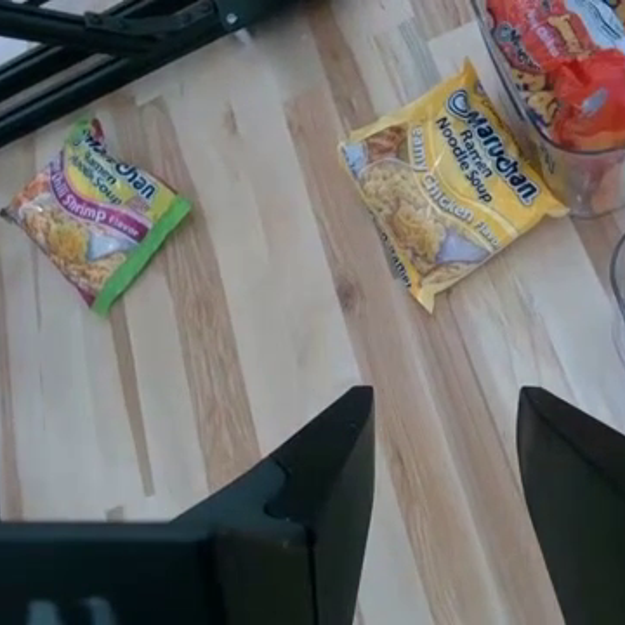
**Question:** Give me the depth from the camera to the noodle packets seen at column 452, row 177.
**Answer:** 14.7 inches.

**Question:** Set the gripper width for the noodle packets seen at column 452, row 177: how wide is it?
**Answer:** It's about 4.3 inches across.

